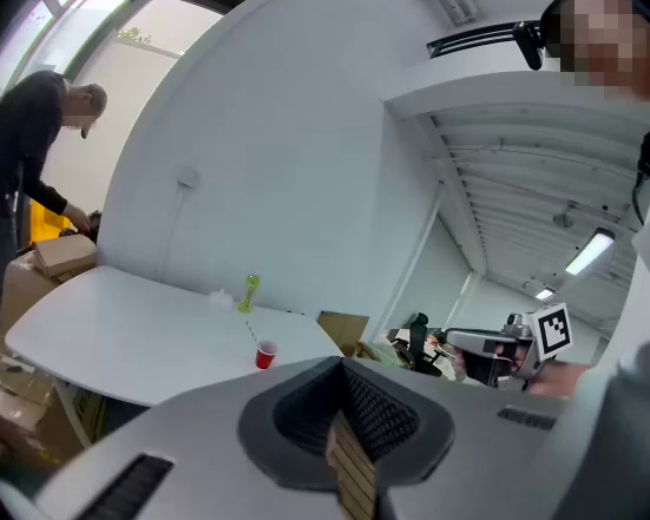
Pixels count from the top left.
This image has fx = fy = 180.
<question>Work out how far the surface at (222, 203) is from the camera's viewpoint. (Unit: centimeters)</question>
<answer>approx. 79.5 cm</answer>
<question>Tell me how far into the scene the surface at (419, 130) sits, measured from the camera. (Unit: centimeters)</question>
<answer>approx. 122.0 cm</answer>
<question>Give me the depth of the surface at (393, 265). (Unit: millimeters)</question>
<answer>approx. 1650 mm</answer>
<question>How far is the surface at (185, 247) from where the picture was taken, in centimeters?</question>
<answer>approx. 75.2 cm</answer>
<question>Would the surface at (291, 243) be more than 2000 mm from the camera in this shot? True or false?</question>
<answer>false</answer>
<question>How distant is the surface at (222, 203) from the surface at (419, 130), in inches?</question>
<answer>approx. 62.3 in</answer>
